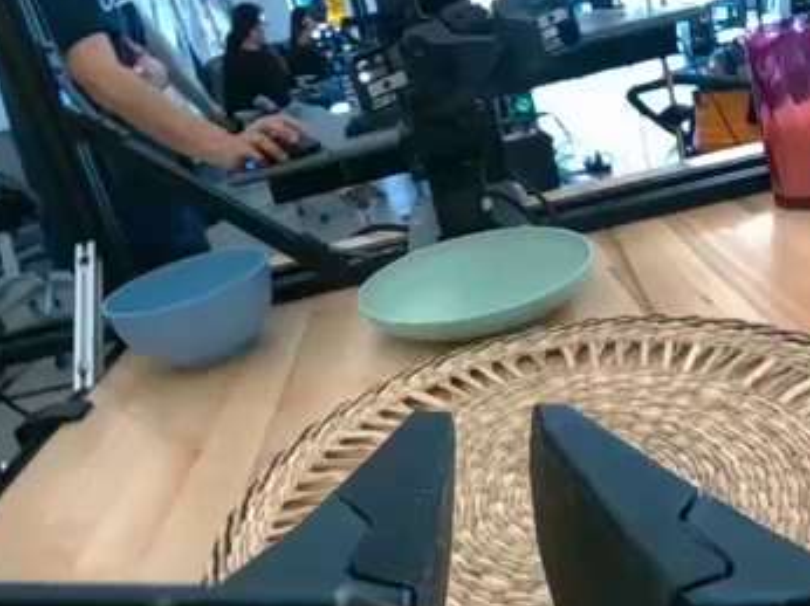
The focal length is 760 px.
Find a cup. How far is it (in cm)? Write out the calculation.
Location: (804, 99)
Edge pixels: (802, 15), (802, 207)
Size in pixels = 207 − 15 = 192 px
Actual size ≈ 16.3 cm
Depth = focal length × actual size ÷ size in pixels = 760 × 16.3 ÷ 192 = 64.5 cm
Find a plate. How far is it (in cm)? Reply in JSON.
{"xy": [476, 279], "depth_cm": 66.6}
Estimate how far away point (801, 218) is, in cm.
65.0
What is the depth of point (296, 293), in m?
0.775
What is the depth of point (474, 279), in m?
0.667
